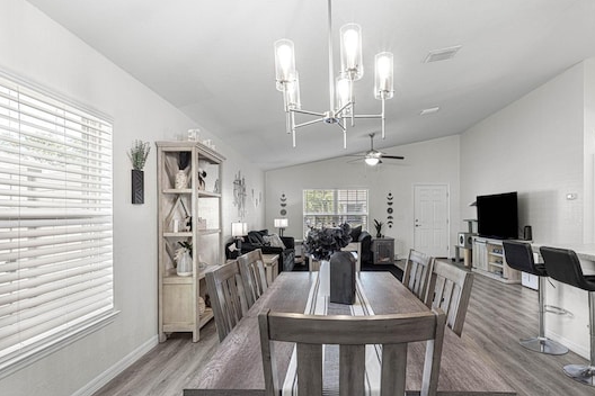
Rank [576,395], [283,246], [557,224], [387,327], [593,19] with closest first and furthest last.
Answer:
[387,327] → [576,395] → [593,19] → [557,224] → [283,246]

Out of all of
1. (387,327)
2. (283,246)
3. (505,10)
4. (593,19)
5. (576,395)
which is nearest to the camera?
(387,327)

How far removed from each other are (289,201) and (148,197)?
6324mm

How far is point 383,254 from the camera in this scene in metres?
8.21

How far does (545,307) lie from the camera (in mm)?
3088

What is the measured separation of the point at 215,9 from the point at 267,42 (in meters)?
0.55

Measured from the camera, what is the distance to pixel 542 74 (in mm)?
4789

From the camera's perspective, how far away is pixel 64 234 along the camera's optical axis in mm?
2273

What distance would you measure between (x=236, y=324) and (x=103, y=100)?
201 centimetres

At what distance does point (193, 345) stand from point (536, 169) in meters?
5.77

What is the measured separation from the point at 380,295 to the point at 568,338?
2.35 m

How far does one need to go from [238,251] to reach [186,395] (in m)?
4.32

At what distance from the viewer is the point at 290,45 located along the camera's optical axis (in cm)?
186

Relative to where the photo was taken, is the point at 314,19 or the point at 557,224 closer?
the point at 314,19

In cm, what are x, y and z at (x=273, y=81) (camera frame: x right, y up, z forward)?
(-23, 115, 341)

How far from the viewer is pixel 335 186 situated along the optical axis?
30.6ft

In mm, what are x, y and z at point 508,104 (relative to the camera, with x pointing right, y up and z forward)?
(4066, 1797, 6234)

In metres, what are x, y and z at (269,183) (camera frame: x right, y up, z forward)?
(-0.74, 0.38, 9.55)

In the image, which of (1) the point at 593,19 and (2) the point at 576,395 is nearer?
(2) the point at 576,395

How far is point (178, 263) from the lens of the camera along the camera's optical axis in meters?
3.47

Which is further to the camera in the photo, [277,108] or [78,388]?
[277,108]

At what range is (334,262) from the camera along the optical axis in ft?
5.79

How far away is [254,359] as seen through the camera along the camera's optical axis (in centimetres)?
119
